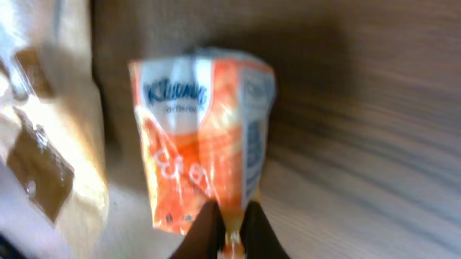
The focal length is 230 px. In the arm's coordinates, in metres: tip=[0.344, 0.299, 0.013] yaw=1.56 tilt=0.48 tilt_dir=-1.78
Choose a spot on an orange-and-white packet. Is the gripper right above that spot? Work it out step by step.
Orange-and-white packet: at (204, 92)
Spot straight below the gripper: (248, 188)
Gap right in the image ≈ -0.007 m
Gap up in the image ≈ 0.050 m
Image right, in the arm's axes = (cos(yaw), sin(yaw)) = (cos(1.56), sin(1.56)) = (0.011, 1.000)
Image up, in the arm's axes = (-sin(yaw), cos(yaw)) = (-1.000, 0.011)
Move = gap right × image right + gap up × image up = -0.007 × (0.011, 1.000) + 0.050 × (-1.000, 0.011) = (-0.050, -0.006) m
Goal = tip + move = (0.344, 0.299) + (-0.050, -0.006) = (0.294, 0.293) m
Length of the move = √((-0.050)² + (-0.006)²) = 0.050 m
Lined up (within 0.02 m)? 0.050 ≥ 0.02, so no
